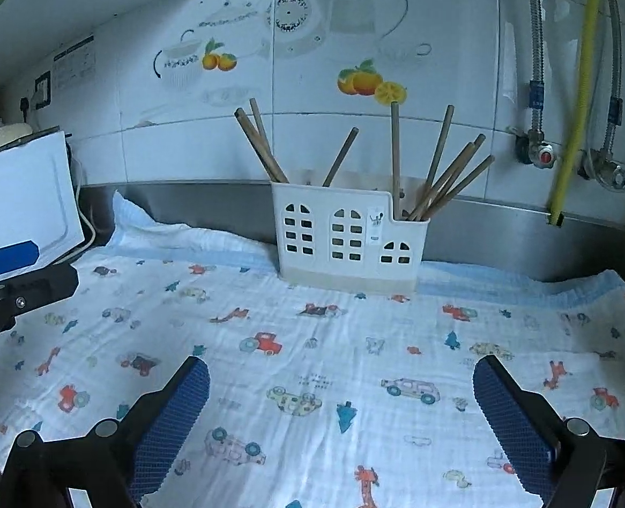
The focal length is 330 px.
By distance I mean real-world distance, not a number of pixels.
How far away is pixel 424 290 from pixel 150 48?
61.6cm

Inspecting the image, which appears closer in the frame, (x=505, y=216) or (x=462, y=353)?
(x=462, y=353)

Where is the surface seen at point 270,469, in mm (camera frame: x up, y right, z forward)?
(-162, -35, 211)

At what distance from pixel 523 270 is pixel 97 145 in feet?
2.787

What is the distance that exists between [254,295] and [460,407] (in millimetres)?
283

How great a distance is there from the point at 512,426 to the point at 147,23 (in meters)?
0.696

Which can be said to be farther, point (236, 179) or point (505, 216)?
point (236, 179)

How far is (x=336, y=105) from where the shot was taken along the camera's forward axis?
1.462 ft

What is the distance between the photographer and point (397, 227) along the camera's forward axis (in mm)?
379

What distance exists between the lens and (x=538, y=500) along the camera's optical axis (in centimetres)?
15.2

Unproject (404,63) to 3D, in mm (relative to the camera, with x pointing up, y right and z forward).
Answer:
(269, 124, 395)

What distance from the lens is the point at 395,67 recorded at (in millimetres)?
400

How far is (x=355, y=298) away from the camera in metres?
0.417

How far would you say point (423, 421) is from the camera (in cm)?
24.4

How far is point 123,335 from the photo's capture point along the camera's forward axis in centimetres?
34.7

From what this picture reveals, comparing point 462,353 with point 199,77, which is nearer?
point 462,353

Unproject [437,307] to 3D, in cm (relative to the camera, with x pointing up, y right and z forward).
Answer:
(-6.7, 15.7, 39.2)

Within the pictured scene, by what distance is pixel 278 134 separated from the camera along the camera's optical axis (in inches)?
19.13

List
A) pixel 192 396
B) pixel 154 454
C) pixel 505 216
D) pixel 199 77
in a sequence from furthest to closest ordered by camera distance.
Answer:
pixel 199 77 → pixel 505 216 → pixel 192 396 → pixel 154 454

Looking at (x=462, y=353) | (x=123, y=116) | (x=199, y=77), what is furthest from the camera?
(x=123, y=116)

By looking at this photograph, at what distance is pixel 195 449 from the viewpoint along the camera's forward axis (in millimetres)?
223

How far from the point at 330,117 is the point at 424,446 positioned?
1.412 ft

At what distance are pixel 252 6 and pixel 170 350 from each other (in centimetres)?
49.5
